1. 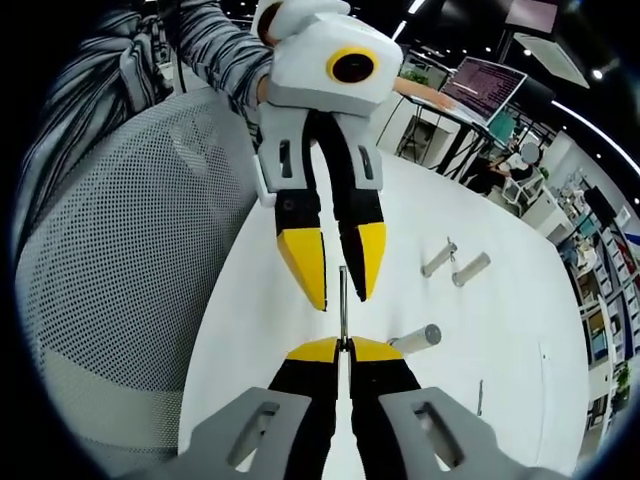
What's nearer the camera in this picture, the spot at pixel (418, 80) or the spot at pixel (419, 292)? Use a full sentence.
Of the two, the spot at pixel (418, 80) and the spot at pixel (419, 292), the one nearest the camera is the spot at pixel (419, 292).
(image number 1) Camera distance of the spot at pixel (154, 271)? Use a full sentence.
The spot at pixel (154, 271) lies at roughly 14.1 cm from the camera.
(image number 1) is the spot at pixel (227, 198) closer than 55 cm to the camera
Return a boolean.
True
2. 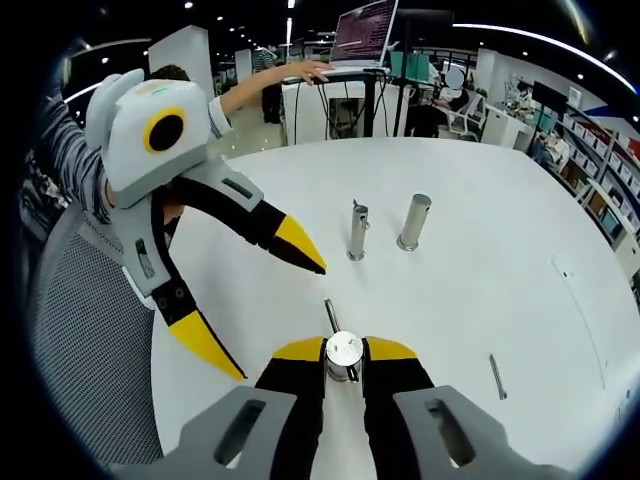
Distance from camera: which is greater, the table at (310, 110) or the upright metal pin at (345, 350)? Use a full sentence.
Measured from the camera, the farther of the table at (310, 110) and the upright metal pin at (345, 350) is the table.
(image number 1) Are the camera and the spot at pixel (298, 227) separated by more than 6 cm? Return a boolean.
True
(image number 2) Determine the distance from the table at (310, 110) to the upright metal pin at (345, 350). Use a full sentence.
From the table at (310, 110) to the upright metal pin at (345, 350) it is 193.4 cm.
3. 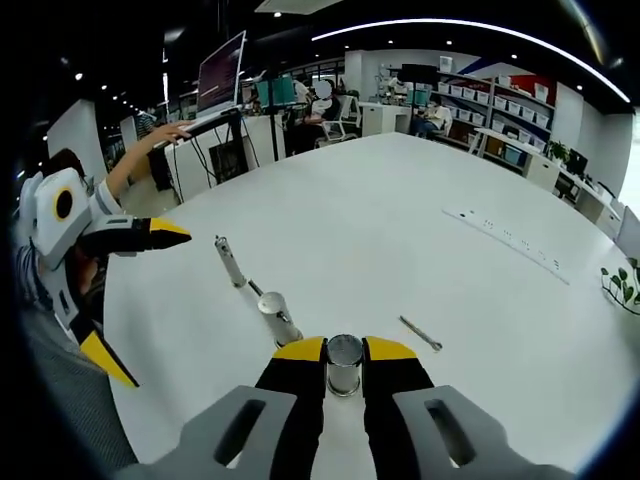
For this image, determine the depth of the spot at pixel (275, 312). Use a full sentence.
The photo places the spot at pixel (275, 312) at a depth of 12.8 cm.
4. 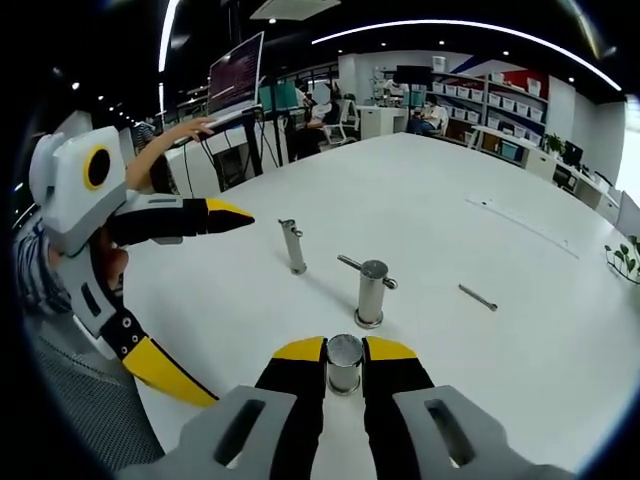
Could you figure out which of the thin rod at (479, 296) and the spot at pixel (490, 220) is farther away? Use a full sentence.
Between the thin rod at (479, 296) and the spot at pixel (490, 220), the one lying at greater depth is the spot at pixel (490, 220).
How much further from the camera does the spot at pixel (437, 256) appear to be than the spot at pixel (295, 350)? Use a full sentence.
The difference in camera distance, the spot at pixel (437, 256) minus the spot at pixel (295, 350), is 14.5 cm.
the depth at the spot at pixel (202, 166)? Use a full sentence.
Along the camera's viewing axis, the spot at pixel (202, 166) is 149.6 cm out.
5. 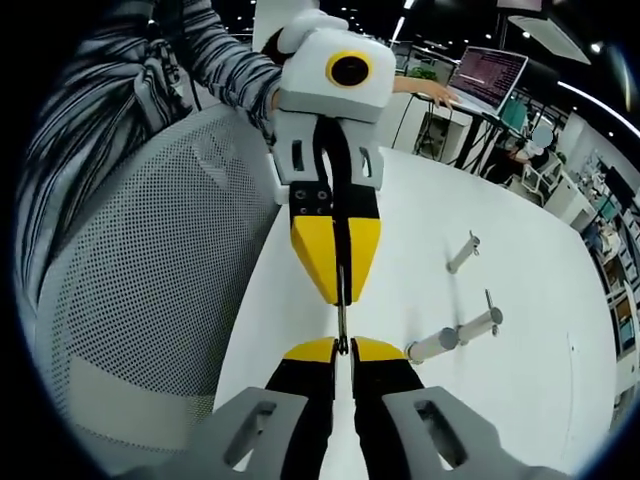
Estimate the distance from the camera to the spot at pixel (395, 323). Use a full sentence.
From the lens, the spot at pixel (395, 323) is about 20.5 cm away.
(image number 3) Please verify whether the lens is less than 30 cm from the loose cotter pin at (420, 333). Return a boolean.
True
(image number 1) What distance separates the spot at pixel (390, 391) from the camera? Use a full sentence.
The distance from the camera to the spot at pixel (390, 391) is 5.9 cm.
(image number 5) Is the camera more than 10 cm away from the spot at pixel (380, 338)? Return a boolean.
True
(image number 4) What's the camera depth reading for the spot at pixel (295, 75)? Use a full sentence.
The range from the camera to the spot at pixel (295, 75) is 436.1 cm.
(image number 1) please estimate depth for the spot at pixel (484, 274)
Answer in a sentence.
The distance between the camera and the spot at pixel (484, 274) comes out to 30.2 cm.
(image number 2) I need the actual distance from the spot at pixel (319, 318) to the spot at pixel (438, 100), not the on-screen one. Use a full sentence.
The actual distance between the spot at pixel (319, 318) and the spot at pixel (438, 100) is close to 252.1 cm.
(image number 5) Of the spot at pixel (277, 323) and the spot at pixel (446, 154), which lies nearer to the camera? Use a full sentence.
Of the spot at pixel (277, 323) and the spot at pixel (446, 154), the camera is closer to the spot at pixel (277, 323).
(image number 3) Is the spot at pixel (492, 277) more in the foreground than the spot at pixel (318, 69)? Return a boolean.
True
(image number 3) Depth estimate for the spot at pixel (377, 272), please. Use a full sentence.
The spot at pixel (377, 272) has a depth from the camera of 23.7 cm.
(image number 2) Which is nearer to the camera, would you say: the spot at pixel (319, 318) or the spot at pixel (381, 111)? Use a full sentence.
Out of the spot at pixel (319, 318) and the spot at pixel (381, 111), closest to the camera is the spot at pixel (319, 318).
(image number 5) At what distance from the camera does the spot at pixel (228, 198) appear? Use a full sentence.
The photo places the spot at pixel (228, 198) at a depth of 22.4 cm.
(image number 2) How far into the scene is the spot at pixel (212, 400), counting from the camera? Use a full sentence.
The scene depth at the spot at pixel (212, 400) is 12.1 cm.
